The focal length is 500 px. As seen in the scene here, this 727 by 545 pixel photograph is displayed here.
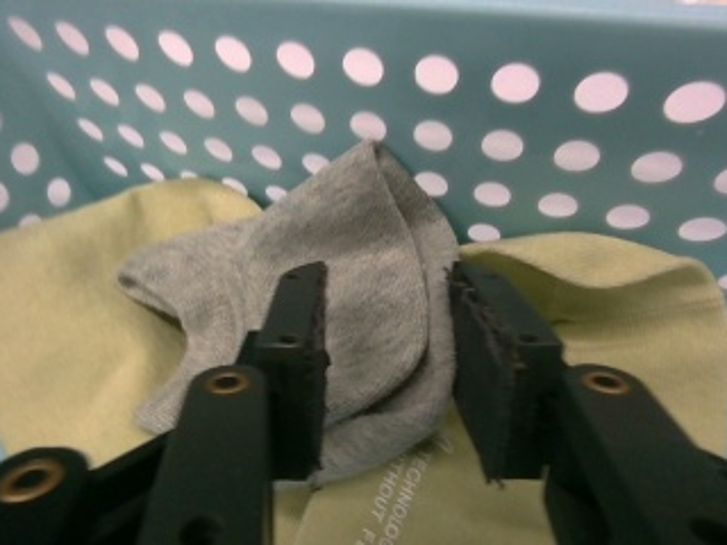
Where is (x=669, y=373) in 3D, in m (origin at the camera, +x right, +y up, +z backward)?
(0.068, -0.022, -0.111)

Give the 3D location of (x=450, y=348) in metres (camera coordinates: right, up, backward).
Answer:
(0.016, -0.014, -0.090)

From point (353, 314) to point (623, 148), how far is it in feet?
0.203

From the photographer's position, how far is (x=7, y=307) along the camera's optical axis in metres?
0.121

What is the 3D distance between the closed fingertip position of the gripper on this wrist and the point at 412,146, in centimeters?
3.6

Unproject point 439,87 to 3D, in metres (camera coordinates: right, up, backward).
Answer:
(0.015, 0.037, -0.099)

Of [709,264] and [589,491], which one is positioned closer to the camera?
[589,491]

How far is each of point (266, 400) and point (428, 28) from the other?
0.071 metres

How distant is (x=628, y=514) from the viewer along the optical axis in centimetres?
4.9

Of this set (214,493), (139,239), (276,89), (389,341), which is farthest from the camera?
(139,239)

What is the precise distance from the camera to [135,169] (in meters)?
0.156

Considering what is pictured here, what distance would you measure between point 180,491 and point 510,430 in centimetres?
4.5

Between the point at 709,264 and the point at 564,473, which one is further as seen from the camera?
the point at 709,264

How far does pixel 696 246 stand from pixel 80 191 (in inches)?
7.04

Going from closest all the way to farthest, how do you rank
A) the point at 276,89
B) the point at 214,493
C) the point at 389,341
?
the point at 214,493 < the point at 389,341 < the point at 276,89

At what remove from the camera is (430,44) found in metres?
0.092

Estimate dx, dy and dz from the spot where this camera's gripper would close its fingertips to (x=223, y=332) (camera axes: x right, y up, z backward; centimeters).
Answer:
(-3.8, -0.8, -0.2)

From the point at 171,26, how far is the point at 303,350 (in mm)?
81

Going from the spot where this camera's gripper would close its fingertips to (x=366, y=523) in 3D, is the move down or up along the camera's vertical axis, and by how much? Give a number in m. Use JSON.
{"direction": "down", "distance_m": 0.045}

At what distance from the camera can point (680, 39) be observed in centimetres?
7.9

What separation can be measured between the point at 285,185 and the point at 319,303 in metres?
0.062

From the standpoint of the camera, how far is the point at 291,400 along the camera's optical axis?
2.85 inches

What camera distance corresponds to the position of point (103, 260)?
5.33 inches

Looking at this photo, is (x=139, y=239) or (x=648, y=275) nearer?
(x=648, y=275)

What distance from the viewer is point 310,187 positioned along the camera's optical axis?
4.60 inches

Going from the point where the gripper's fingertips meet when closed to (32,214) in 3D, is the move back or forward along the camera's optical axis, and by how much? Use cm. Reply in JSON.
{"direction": "forward", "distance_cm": 3.6}

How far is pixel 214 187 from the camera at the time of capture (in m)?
0.146
